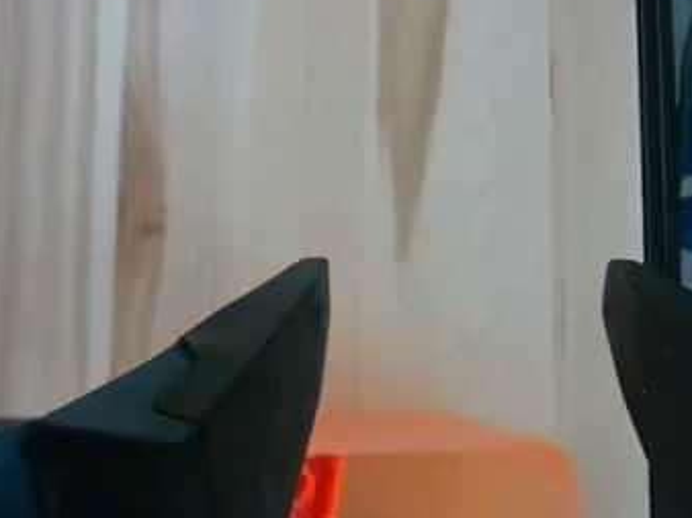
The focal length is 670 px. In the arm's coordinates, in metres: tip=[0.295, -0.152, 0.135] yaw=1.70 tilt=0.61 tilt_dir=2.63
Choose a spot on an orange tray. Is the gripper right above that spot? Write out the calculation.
Orange tray: pixel (435, 490)
Spot straight below the gripper: (290, 277)
Offset right in the image ≈ 0.060 m
Offset up in the image ≈ -0.086 m
Image right, in the arm's axes = (cos(yaw), sin(yaw)) = (cos(1.70), sin(1.70)) = (-0.129, 0.992)
Image up, in the arm's axes = (-sin(yaw), cos(yaw)) = (-0.992, -0.129)
Move = offset right × image right + offset up × image up = 0.060 × (-0.129, 0.992) + (-0.086) × (-0.992, -0.129) = (0.078, 0.071) m
New position = tip + move = (0.295, -0.152) + (0.078, 0.071) = (0.373, -0.081) m
Distance to move = √(0.078² + 0.071²) = 0.105 m
Lined up (within 0.02 m)? 0.105 ≥ 0.02, so no
